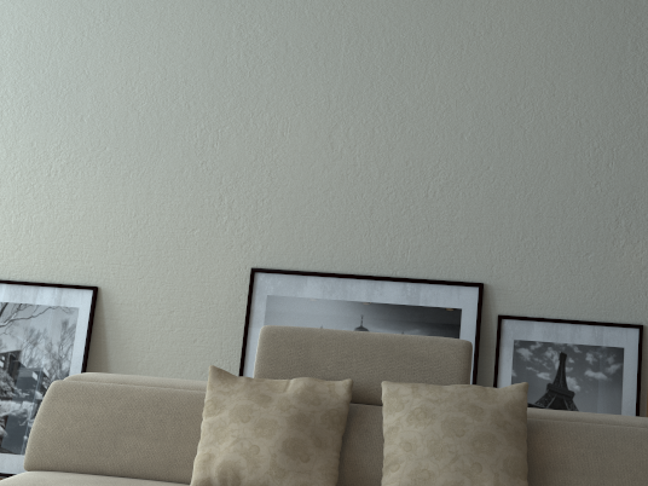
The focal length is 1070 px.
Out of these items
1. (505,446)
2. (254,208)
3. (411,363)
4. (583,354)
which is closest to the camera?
(505,446)

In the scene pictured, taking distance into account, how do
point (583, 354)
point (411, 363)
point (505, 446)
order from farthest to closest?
point (583, 354)
point (411, 363)
point (505, 446)

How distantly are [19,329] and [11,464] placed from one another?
2.26 ft

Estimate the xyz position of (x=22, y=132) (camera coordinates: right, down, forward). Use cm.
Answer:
(-159, -59, 578)

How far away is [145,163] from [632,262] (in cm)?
253

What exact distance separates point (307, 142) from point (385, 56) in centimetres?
58

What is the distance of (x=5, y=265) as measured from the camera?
5.77 metres

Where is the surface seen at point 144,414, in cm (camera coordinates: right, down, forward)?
(-64, 61, 390)

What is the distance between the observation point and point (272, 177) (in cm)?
550

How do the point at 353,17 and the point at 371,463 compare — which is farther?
the point at 353,17

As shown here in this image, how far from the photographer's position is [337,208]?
543 centimetres

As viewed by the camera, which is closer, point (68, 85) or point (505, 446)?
point (505, 446)

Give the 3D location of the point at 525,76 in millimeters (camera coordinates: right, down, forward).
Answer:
(997, -824, 5257)

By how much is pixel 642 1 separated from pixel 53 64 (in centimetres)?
305

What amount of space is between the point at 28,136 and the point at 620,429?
356 centimetres

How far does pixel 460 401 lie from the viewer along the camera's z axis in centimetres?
361

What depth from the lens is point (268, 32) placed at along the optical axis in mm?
5525

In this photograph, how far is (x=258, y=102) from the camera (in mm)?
5525

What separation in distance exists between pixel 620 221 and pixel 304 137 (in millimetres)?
1638

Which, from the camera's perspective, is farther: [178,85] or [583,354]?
[178,85]

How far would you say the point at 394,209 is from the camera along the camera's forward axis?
537cm

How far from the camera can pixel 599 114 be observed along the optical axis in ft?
17.0

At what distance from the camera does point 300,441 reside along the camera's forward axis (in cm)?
360
